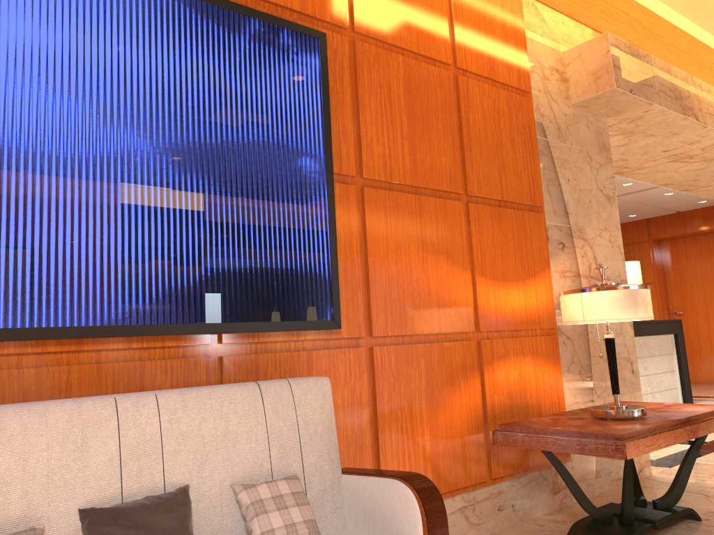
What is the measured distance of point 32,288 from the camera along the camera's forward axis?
2051mm

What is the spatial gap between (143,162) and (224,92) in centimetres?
50

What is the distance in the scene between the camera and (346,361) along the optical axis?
2877 mm

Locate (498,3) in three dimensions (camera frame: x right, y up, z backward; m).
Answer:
(0.95, 1.61, -4.15)

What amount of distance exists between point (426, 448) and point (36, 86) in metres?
2.36

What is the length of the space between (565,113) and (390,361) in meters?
2.55

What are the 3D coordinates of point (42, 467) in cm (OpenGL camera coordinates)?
(-90, -65, -177)

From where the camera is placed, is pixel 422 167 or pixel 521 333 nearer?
pixel 422 167

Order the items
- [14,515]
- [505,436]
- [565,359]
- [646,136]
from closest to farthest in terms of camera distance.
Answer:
1. [14,515]
2. [505,436]
3. [565,359]
4. [646,136]

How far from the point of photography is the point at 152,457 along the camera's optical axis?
77.4 inches

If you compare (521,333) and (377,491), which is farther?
(521,333)

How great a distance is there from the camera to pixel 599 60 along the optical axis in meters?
4.45

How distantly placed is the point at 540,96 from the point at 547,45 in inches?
18.3

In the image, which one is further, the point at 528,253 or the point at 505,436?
the point at 528,253

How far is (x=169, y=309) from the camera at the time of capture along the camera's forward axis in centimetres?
233

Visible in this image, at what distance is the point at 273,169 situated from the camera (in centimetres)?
273

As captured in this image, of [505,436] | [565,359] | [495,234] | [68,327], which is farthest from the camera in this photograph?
[565,359]

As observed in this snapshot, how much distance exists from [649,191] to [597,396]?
17.5ft

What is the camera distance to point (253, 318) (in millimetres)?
2550

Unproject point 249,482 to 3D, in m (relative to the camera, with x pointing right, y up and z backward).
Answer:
(-0.37, -0.83, -2.14)

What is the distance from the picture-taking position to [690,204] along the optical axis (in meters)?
9.73

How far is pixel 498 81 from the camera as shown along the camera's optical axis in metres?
4.02

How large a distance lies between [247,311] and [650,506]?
98.3 inches
